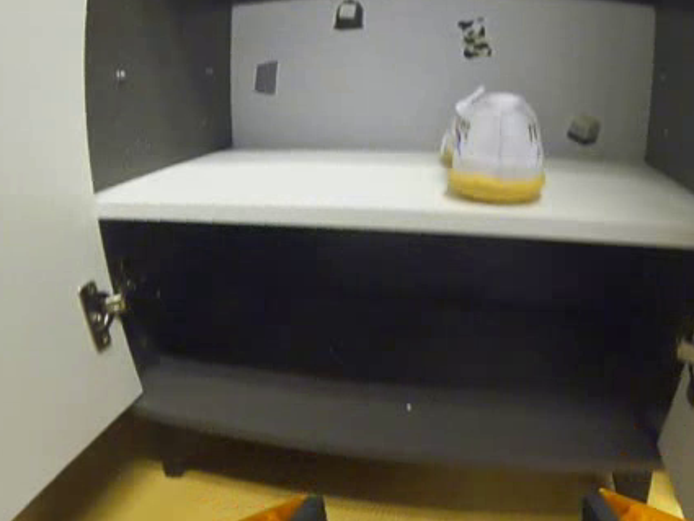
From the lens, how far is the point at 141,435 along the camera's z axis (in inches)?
21.72

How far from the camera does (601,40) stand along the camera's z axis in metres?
0.462

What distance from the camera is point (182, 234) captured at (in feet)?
1.747

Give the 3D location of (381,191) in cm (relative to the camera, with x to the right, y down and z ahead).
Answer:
(2.3, -5.5, 36.6)

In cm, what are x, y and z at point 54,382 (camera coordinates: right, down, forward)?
(-22.8, 10.0, 34.1)

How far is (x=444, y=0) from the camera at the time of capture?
498mm

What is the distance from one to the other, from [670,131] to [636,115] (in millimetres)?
86

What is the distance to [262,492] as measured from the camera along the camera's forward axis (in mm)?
469

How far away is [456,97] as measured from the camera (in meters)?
0.537

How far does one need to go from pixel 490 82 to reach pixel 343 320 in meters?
0.335

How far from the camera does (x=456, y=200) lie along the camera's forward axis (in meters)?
0.333

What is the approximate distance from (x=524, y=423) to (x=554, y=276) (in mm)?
255

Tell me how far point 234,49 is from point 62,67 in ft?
0.987

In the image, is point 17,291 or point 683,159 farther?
point 683,159

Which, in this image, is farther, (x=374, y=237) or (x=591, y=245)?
(x=374, y=237)

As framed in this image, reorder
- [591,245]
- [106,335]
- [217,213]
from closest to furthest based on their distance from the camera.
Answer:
[217,213] → [106,335] → [591,245]

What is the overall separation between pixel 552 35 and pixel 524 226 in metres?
0.327

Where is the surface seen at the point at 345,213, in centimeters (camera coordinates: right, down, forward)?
(-0.1, -3.4, 32.7)

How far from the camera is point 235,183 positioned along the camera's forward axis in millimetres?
418

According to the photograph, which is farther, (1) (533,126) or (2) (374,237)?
(2) (374,237)

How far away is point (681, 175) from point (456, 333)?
28.6cm

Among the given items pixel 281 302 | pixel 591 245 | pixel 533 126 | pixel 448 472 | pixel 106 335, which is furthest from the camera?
pixel 281 302

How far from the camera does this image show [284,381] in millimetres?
458
